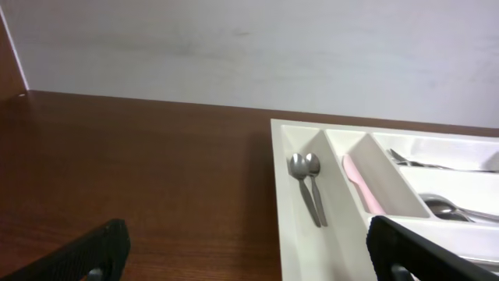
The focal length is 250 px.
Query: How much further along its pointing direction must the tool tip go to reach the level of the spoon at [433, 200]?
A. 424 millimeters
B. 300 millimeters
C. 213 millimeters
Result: C
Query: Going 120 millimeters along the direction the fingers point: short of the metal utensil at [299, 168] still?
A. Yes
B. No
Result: A
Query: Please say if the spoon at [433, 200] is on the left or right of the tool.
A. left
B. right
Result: B
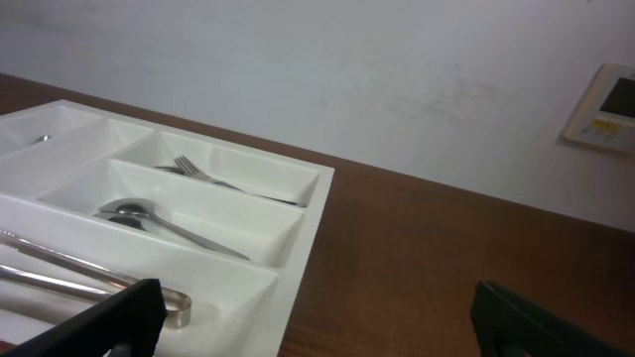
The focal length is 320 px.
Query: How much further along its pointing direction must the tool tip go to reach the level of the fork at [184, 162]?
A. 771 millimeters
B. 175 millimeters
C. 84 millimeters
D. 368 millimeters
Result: D
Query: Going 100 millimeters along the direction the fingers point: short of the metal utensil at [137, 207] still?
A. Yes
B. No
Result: A
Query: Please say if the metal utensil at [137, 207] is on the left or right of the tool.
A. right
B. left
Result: B
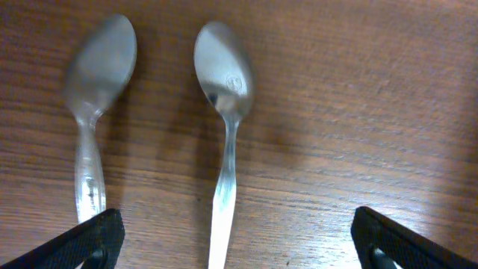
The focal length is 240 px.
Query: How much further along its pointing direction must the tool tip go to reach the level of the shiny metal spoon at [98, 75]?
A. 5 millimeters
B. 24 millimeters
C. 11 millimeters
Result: B
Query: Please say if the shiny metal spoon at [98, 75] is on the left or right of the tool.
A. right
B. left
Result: B
